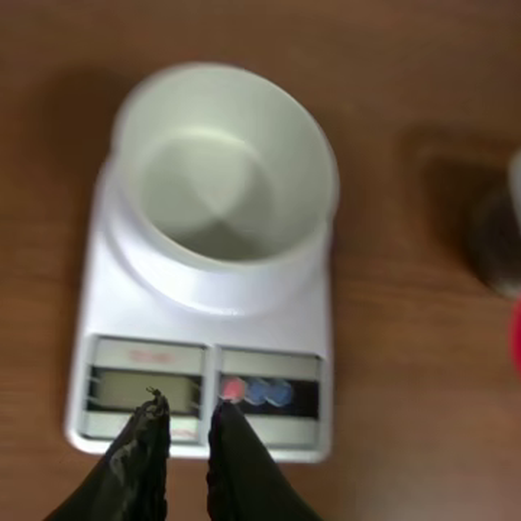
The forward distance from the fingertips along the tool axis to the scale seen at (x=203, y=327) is 161 mm.
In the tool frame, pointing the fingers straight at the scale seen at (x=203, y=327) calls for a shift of 3 mm right and 85 mm down.
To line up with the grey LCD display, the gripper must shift left.
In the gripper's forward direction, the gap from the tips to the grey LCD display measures 132 mm.
